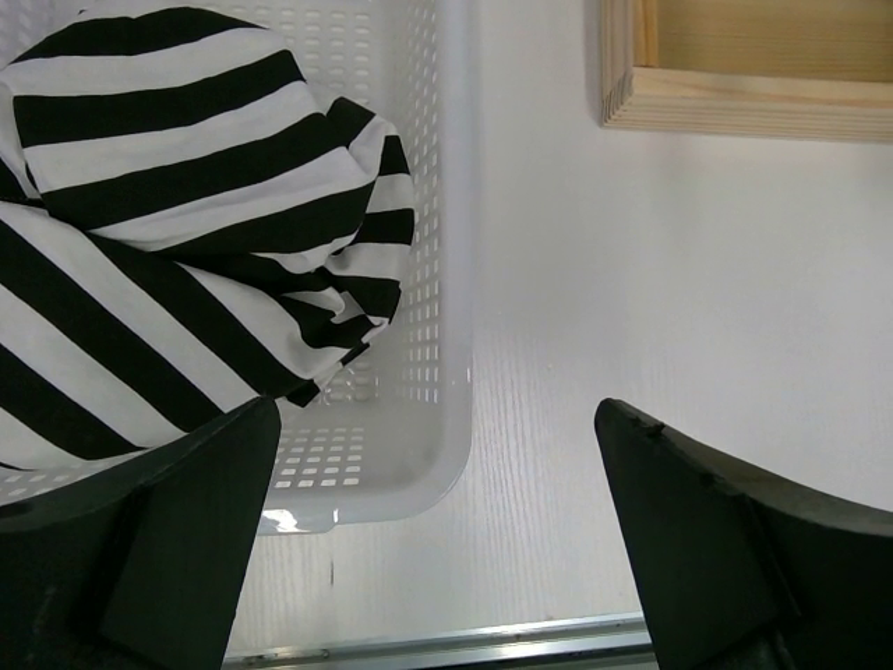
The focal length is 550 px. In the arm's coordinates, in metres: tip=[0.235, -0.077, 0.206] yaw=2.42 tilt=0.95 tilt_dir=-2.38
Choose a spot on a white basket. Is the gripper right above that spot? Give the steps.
White basket: at (419, 461)
Going straight down, the gripper lands at: (413, 396)
Gap right in the picture: about 0.001 m
Gap up in the picture: about -0.028 m
Picture right, in the arm's axes = (cos(yaw), sin(yaw)) = (cos(2.42), sin(2.42)) = (-0.751, 0.661)
Picture up, in the arm's axes = (-sin(yaw), cos(yaw)) = (-0.661, -0.751)
Move = gap right * picture right + gap up * picture up = 0.001 * (-0.751, 0.661) + (-0.028) * (-0.661, -0.751) = (0.018, 0.022) m
Target = tip + move = (0.235, -0.077) + (0.018, 0.022) = (0.253, -0.055) m
Distance to move = sqrt(0.018^2 + 0.022^2) = 0.028 m
Lined up (within 0.02 m)? 0.028 >= 0.02, so no
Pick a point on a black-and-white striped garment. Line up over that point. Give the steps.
Black-and-white striped garment: at (182, 250)
Going straight down, the gripper lands at: (413, 396)
Gap right in the picture: about -0.106 m
Gap up in the picture: about 0.065 m
Picture right, in the arm's axes = (cos(yaw), sin(yaw)) = (cos(2.42), sin(2.42)) = (-0.751, 0.661)
Picture up, in the arm's axes = (-sin(yaw), cos(yaw)) = (-0.661, -0.751)
Move = gap right * picture right + gap up * picture up = -0.106 * (-0.751, 0.661) + 0.065 * (-0.661, -0.751) = (0.037, -0.119) m
Target = tip + move = (0.235, -0.077) + (0.037, -0.119) = (0.272, -0.196) m
Distance to move = sqrt(0.037^2 + (-0.119)^2) = 0.125 m
Lined up before moving (within 0.02 m)? 0.125 >= 0.02, so no
